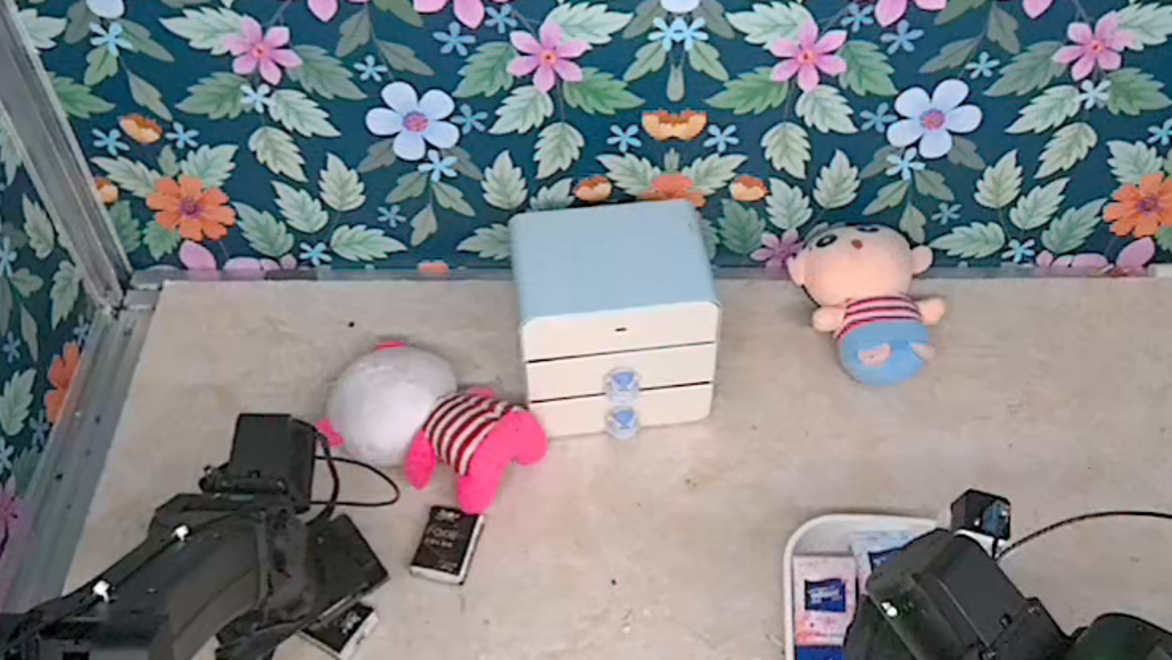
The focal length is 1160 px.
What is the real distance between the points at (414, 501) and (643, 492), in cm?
20.7
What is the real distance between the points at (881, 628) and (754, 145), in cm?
57.2
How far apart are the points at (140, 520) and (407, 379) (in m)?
0.270
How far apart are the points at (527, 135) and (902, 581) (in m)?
0.667
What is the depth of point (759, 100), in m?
1.107
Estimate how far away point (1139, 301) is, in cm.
122.2
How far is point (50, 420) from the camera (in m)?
1.163
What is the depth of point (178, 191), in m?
1.183
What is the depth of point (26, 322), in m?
1.122
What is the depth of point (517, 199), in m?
1.196
